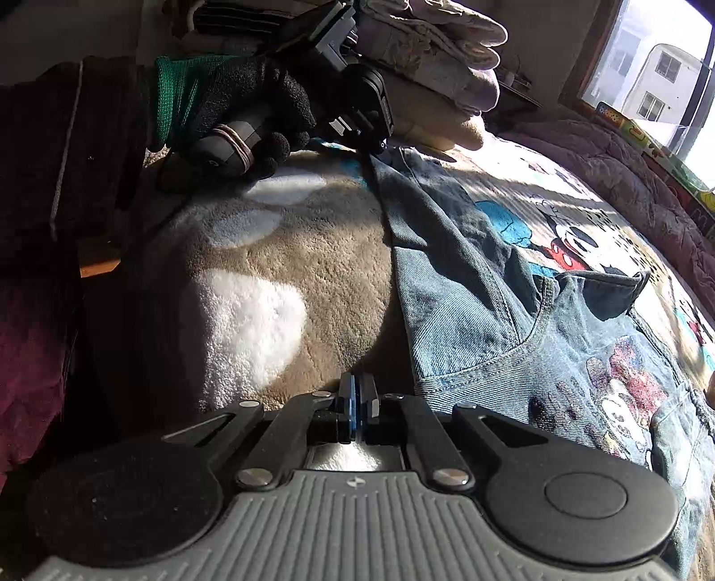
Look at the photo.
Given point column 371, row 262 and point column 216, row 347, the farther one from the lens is point column 371, row 262.
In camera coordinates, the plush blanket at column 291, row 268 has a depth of 19.4 centimeters.
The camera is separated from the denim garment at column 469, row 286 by 20.9 centimeters.
